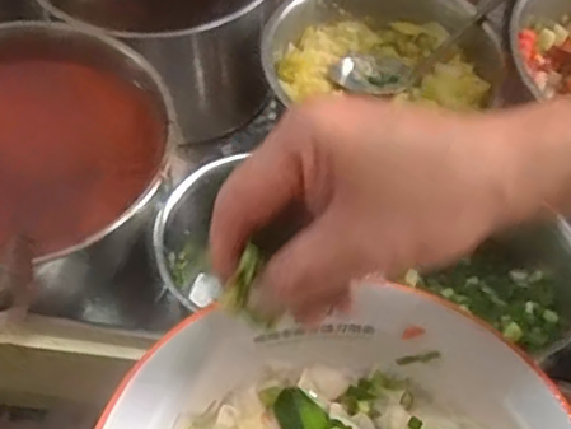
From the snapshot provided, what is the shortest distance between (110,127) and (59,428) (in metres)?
0.304

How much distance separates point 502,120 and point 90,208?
23.2cm

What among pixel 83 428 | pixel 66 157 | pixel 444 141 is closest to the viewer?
pixel 444 141

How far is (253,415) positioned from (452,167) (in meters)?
0.157

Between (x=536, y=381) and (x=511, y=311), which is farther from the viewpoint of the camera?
(x=511, y=311)

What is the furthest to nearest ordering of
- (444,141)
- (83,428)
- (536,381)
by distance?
(83,428)
(536,381)
(444,141)

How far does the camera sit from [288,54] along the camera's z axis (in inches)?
19.84

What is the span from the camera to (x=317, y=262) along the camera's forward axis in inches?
10.15

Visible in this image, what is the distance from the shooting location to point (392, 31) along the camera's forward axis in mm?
535

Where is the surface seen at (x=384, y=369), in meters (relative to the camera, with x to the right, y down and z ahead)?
(0.049, 0.077, 0.360)

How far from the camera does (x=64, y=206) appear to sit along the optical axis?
15.83 inches

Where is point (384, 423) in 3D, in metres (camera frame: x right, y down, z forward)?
(0.046, 0.097, 0.336)

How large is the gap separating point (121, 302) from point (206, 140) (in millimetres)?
154

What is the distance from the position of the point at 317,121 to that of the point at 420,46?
1.021ft

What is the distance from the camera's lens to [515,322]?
16.18 inches

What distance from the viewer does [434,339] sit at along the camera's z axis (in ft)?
1.142

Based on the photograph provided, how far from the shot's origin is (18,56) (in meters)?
0.447

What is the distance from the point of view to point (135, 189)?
40.6cm

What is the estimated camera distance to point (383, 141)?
0.794ft

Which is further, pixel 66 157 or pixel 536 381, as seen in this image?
pixel 66 157

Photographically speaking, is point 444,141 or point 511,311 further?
point 511,311

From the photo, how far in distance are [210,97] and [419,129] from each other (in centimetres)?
32.2

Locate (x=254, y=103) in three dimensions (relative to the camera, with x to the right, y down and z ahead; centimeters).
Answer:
(-2.2, -8.1, 55.5)
